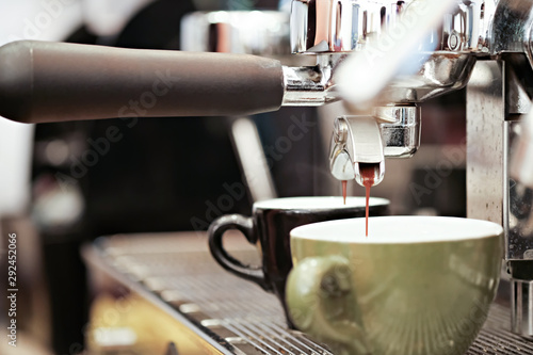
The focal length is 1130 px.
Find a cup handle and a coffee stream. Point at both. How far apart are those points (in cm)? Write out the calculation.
Cup handle: pixel (326, 303), depth ~ 45.1 cm
Coffee stream: pixel (367, 183), depth ~ 48.9 cm
Offset across the image ~ 5.1 cm
Depth offset = 48.9 - 45.1 = 3.8 cm
Straight-line distance = sqrt(offset across the image**2 + depth offset**2) = sqrt(5.1**2 + 3.8**2) = 6.4 cm
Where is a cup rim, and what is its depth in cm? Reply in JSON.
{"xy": [399, 230], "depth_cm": 52.2}
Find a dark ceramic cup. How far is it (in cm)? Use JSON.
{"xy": [278, 235], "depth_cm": 58.9}
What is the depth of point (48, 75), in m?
0.455
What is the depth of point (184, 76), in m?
0.480
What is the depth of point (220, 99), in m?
0.488
